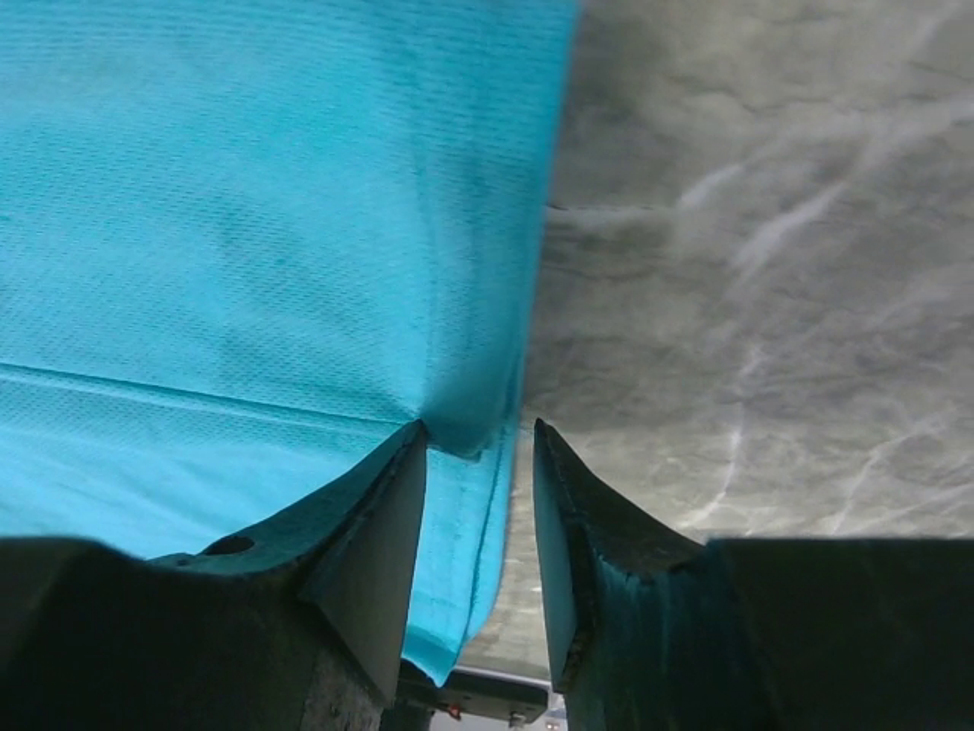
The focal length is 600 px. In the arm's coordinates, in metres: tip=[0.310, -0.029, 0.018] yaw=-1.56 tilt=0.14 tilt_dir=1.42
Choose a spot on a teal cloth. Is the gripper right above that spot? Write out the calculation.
Teal cloth: pixel (271, 206)
Going straight down, the gripper lands at: (480, 419)
Error right in the image: about -0.040 m
Error up in the image: about 0.058 m
Image right, in the arm's axes = (cos(yaw), sin(yaw)) = (cos(-1.56), sin(-1.56)) = (0.011, -1.000)
Image up, in the arm's axes = (-sin(yaw), cos(yaw)) = (1.000, 0.011)
Move = error right * image right + error up * image up = -0.040 * (0.011, -1.000) + 0.058 * (1.000, 0.011) = (0.058, 0.041) m
Target = tip + move = (0.310, -0.029) + (0.058, 0.041) = (0.368, 0.012) m
Distance to move = sqrt(0.058^2 + 0.041^2) = 0.071 m
Lined up (within 0.02 m)? 0.071 >= 0.02, so no
